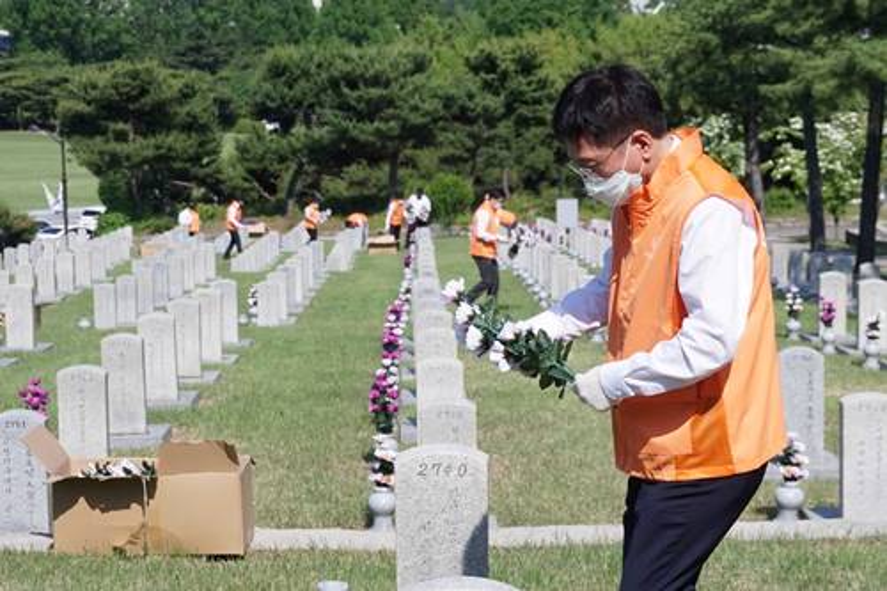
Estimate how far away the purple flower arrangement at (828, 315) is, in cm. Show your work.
Edges: (828, 299), (826, 328)
Actual size ≈ 36.0 cm
Size in the image = √((828 - 826)² + (328 - 299)²) = 29 px
Focal length ≈ 1470 px
Depth = focal length × actual size / size in the image = 1470 × 36.0 / 29 = 1824.8 cm
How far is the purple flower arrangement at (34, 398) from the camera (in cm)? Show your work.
Edges: (35, 377), (35, 412)
Actual size ≈ 25.8 cm
Size in the image = 412 - 377 = 35 px
Depth = focal length × actual size / size in the image = 1470 × 25.8 / 35 = 1083.6 cm
